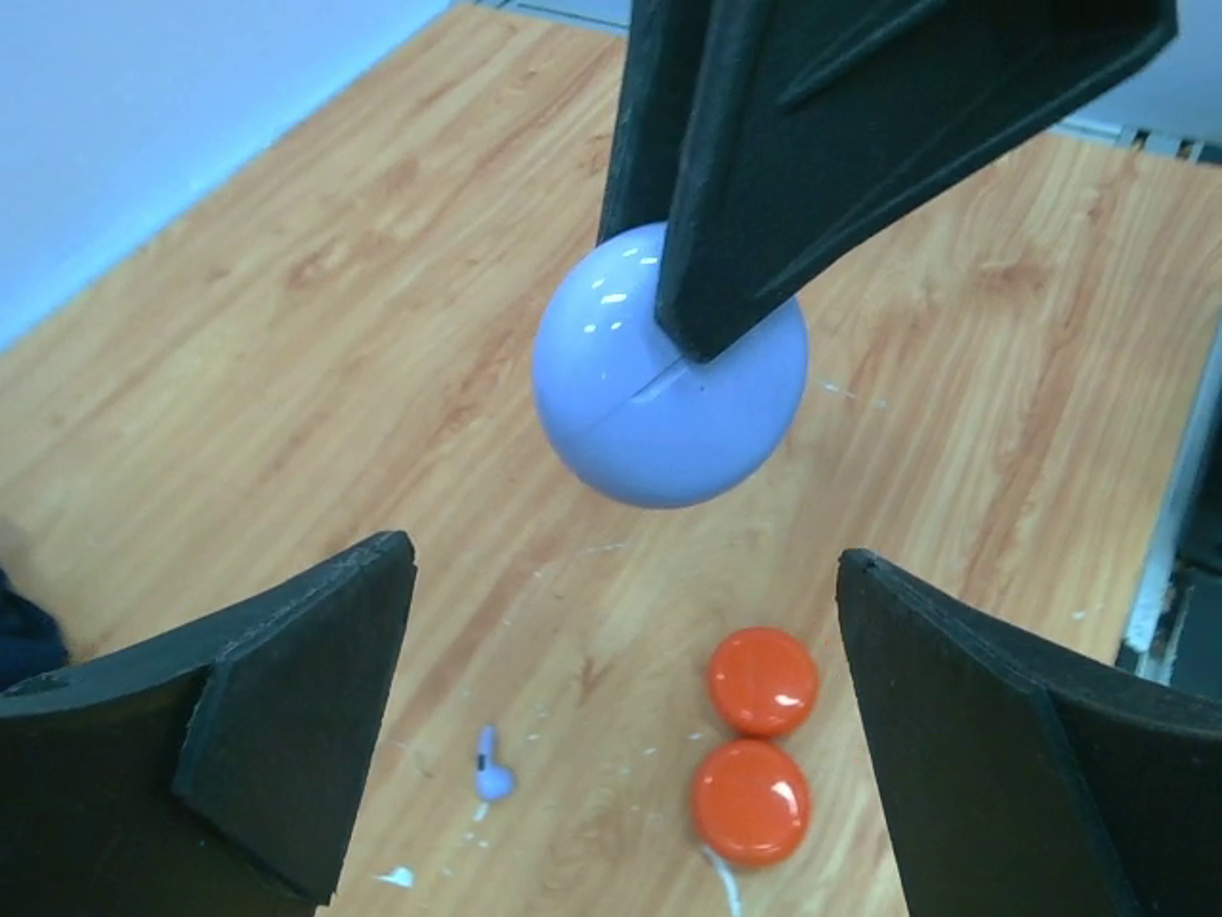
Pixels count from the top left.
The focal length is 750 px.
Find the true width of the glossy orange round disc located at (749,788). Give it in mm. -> 47
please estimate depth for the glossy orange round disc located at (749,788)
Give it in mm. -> 303
